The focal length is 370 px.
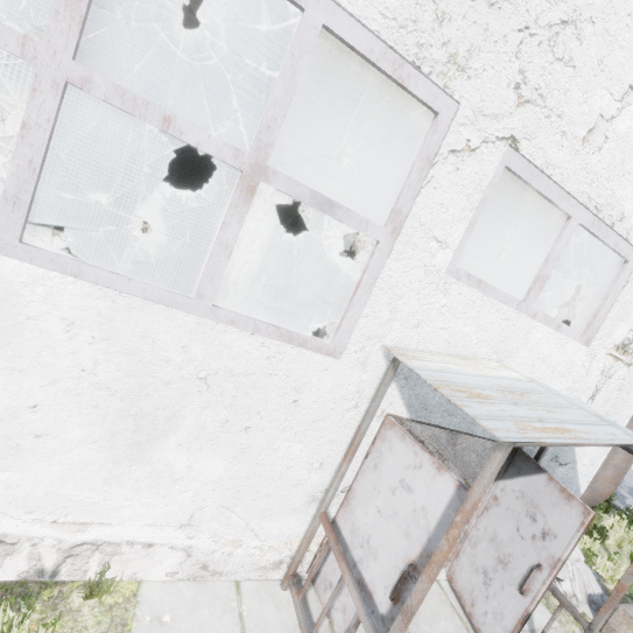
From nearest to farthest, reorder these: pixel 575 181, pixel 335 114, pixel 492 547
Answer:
pixel 575 181, pixel 492 547, pixel 335 114

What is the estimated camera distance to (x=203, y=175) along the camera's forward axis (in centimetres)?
1924

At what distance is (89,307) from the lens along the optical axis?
2.79 meters

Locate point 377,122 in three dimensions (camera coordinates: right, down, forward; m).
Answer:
(1.55, -4.86, 9.40)

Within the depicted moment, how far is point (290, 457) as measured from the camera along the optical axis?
376 cm

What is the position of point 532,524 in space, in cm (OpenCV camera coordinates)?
(263, 252, 435)

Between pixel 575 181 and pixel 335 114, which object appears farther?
pixel 335 114

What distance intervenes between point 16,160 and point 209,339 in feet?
5.49

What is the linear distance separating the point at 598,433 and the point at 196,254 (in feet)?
32.0

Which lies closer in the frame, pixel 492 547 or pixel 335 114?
pixel 492 547

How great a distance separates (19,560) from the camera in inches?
127

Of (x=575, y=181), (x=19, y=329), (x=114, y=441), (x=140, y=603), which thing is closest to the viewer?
(x=19, y=329)

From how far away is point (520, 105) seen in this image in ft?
11.0

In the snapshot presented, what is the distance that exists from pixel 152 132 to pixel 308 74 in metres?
12.5

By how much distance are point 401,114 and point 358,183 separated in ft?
30.0

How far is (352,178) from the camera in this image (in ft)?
55.5

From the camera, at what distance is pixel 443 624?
4.54m

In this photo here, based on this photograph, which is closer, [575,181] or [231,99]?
[575,181]

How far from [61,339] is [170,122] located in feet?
5.66

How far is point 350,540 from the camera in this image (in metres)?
3.96

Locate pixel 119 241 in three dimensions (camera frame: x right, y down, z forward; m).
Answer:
(-8.69, -3.30, 17.11)

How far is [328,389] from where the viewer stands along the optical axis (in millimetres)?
3652

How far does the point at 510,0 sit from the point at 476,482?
3.79 meters
